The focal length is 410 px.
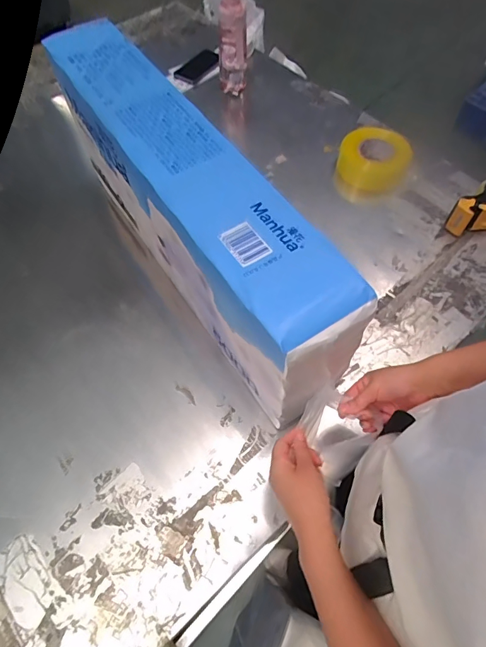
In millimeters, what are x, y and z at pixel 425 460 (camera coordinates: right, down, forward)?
(141, 106, 318)

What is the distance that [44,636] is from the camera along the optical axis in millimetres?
556

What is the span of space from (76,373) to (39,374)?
0.07 meters

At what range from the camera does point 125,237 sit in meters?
1.00

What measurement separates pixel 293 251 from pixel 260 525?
41.7 cm

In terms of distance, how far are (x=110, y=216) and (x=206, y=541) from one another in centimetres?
77.3

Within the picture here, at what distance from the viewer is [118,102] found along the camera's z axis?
61.7 cm

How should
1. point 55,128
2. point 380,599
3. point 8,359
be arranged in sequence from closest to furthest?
point 380,599 → point 8,359 → point 55,128

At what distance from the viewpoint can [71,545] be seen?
611mm

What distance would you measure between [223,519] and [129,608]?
171 millimetres

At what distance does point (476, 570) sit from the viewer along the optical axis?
8.79 inches

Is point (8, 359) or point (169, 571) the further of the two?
point (8, 359)

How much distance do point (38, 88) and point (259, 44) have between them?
816mm

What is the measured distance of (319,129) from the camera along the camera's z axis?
111.1 cm

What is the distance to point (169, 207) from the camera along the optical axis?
0.51 m

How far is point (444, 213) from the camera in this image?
0.96m

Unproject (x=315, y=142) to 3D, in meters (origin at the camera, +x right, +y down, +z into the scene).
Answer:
(0.194, -0.482, 1.092)

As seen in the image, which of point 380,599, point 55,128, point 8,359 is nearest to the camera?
point 380,599

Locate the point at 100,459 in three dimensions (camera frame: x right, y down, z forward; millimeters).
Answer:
(-232, 222, 669)

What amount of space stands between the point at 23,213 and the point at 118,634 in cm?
84.3

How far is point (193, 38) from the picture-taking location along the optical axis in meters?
1.32

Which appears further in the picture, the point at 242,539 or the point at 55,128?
the point at 55,128

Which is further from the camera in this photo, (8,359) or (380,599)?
(8,359)
